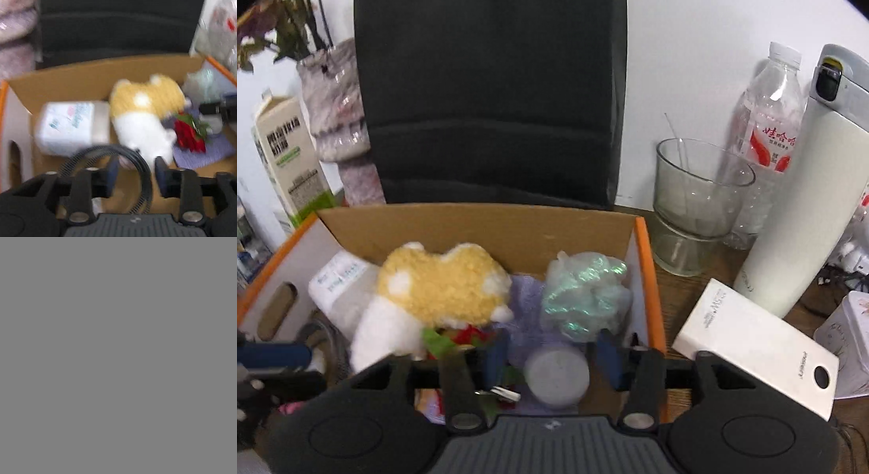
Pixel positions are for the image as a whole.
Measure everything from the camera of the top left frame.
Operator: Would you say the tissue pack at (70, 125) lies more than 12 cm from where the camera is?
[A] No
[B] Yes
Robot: B
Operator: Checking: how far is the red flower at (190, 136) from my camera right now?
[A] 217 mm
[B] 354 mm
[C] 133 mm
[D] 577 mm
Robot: A
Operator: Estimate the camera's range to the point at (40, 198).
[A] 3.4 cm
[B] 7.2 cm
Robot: B
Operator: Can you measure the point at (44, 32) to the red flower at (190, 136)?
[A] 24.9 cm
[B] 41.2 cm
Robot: A
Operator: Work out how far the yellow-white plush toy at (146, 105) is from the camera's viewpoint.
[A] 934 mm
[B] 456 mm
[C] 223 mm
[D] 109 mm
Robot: C
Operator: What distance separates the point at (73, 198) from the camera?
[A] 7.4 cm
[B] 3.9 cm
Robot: A
